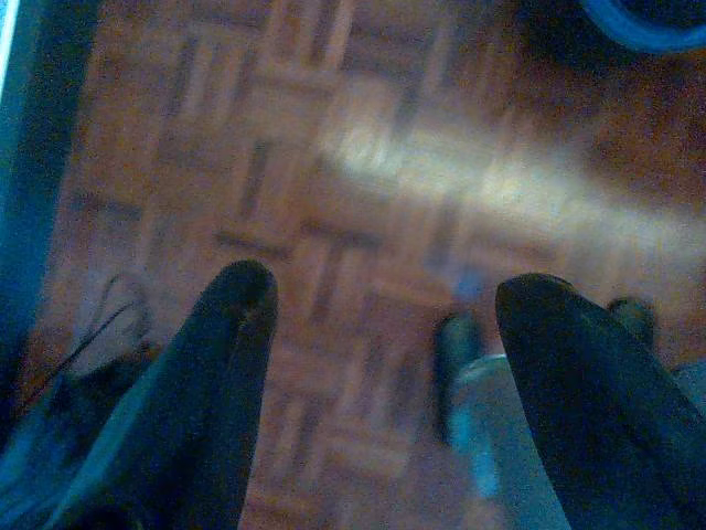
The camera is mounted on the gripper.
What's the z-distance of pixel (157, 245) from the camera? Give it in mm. 661 mm from the camera.
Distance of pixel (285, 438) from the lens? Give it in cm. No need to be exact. About 66 cm.
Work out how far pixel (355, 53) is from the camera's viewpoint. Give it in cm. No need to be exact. Looks like 63 cm.
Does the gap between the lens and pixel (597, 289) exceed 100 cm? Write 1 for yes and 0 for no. 0
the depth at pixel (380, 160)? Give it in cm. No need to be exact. About 63 cm from the camera.
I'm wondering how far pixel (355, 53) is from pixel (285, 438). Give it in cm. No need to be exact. Around 56 cm.
